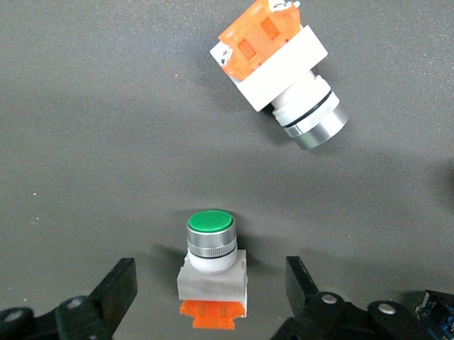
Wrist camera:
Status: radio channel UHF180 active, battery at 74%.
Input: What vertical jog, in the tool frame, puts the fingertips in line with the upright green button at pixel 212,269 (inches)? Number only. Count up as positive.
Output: +0.5
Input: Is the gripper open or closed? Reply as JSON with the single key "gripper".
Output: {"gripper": "open"}
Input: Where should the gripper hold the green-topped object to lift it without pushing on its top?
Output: By the sides of its white body
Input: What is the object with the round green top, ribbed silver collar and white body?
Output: It is a green push button.
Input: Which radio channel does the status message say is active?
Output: UHF180
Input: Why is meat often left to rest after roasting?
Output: Resting helps the meat keep its juices when it is cut.
